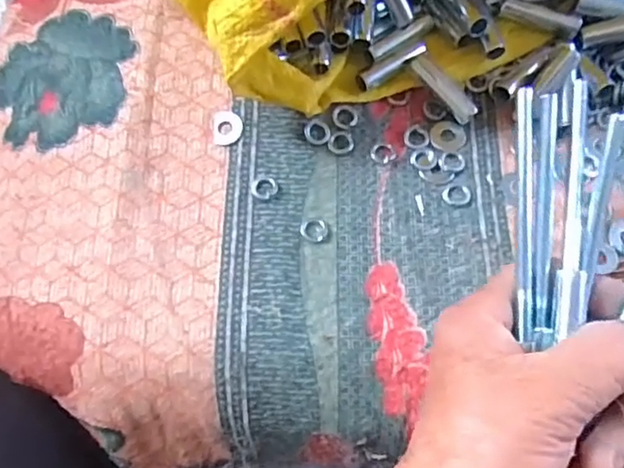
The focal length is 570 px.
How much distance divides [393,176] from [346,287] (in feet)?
0.211

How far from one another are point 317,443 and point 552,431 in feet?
0.408

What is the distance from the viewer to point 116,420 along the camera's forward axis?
27.1cm

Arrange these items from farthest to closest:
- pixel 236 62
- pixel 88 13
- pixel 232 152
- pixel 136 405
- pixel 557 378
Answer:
pixel 88 13 → pixel 232 152 → pixel 136 405 → pixel 236 62 → pixel 557 378

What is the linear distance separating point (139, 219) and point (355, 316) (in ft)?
0.382

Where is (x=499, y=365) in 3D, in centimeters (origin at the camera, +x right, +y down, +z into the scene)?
(6.6, 4.6, 20.3)

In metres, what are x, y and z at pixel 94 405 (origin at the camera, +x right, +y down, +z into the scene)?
(-0.102, 0.081, 0.266)

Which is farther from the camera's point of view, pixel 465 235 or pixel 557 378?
pixel 465 235

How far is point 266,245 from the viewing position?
0.280m

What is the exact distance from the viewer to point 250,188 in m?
0.290

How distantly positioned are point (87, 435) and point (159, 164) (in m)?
0.140

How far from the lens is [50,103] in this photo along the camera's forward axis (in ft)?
1.036

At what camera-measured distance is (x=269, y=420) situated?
0.888 ft

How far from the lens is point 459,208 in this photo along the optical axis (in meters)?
0.289

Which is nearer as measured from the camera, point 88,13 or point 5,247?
point 5,247

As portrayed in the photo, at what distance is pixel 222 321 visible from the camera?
265mm

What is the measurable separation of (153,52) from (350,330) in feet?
0.605

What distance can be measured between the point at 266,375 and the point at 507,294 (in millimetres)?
113

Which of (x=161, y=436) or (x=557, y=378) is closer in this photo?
(x=557, y=378)

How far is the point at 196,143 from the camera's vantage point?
299mm

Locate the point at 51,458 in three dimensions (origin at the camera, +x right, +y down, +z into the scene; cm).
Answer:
(-12.4, 10.7, 27.0)

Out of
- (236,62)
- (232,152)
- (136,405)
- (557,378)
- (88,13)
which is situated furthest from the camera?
(88,13)

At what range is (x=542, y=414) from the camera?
18.9 centimetres
